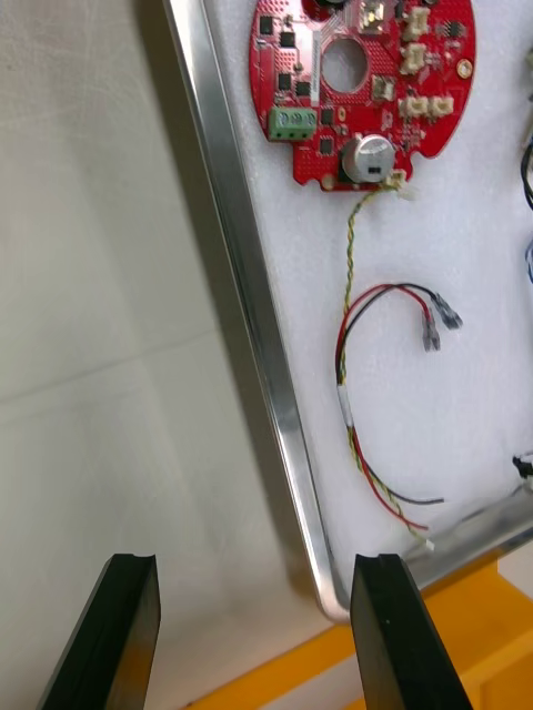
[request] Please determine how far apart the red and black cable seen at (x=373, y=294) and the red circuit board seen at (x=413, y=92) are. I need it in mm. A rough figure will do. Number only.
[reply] 89
